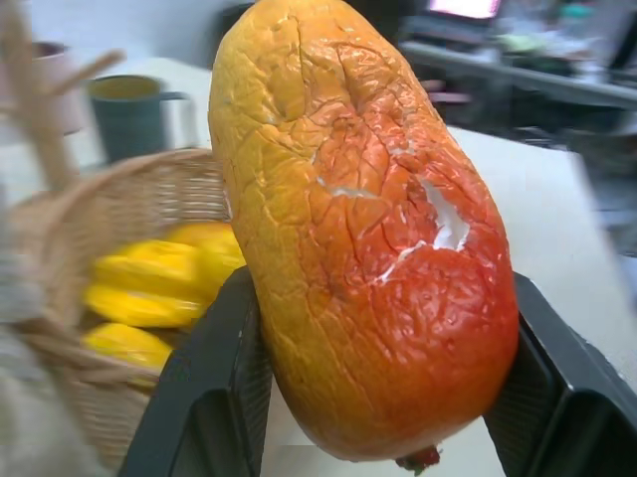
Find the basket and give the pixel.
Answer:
(91, 229)

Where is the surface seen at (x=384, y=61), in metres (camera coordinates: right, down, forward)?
(0.013, -0.036, 0.079)

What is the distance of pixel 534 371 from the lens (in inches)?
2.37

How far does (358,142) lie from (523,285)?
0.042m

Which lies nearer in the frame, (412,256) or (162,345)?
(412,256)

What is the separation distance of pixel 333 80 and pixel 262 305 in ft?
0.147

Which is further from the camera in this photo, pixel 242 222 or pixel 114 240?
pixel 114 240

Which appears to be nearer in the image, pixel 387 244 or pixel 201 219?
pixel 387 244

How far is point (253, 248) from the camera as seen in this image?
0.071 m

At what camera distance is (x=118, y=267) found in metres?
0.243

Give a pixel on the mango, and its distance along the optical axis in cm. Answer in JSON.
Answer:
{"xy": [358, 229], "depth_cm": 6.2}

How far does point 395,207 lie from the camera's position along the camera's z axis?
6.3 cm

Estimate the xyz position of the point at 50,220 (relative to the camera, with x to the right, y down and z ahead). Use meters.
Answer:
(-0.151, -0.011, 0.218)

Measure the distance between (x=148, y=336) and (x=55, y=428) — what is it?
2.56 inches

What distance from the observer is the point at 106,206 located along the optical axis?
0.262 meters

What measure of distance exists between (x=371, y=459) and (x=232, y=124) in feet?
0.222

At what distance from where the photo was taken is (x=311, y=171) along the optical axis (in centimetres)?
6.8

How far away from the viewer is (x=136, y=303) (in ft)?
0.776

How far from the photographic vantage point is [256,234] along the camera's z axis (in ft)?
0.234
